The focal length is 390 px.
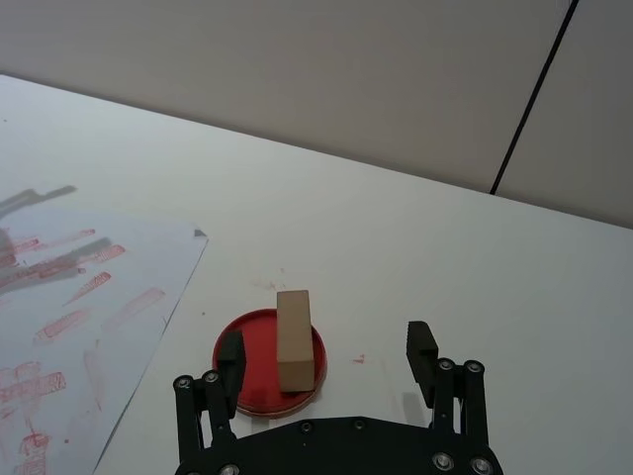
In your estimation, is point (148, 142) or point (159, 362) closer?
point (159, 362)

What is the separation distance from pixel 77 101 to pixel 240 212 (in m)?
0.25

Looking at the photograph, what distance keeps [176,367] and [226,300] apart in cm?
5.5

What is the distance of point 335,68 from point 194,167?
166mm

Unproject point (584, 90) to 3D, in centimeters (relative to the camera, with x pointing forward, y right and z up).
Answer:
(32.5, 22.4, 12.4)

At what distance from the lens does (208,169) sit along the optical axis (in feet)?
1.17

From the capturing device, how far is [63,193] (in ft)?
1.06

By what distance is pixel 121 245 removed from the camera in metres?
0.29

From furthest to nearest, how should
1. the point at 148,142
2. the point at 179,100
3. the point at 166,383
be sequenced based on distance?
the point at 179,100
the point at 148,142
the point at 166,383

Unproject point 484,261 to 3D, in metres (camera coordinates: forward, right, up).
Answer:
(0.310, 0.133, -0.019)

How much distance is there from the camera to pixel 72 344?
23.9 centimetres

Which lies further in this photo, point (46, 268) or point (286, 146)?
point (286, 146)

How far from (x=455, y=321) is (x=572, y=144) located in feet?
0.69

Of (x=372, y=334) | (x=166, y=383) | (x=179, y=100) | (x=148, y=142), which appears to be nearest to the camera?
(x=166, y=383)

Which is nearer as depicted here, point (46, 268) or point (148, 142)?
point (46, 268)

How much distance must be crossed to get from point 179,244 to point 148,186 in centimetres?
7.5

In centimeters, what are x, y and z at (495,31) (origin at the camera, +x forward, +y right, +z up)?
(32.1, 14.7, 17.2)

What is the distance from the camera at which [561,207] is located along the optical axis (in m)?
0.39

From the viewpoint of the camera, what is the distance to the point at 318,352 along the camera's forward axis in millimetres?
241

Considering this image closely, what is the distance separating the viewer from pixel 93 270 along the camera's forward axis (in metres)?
0.28

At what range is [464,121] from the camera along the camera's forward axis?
0.37 metres

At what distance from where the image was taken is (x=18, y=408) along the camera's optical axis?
0.21 m

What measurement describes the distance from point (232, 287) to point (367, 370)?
109 millimetres
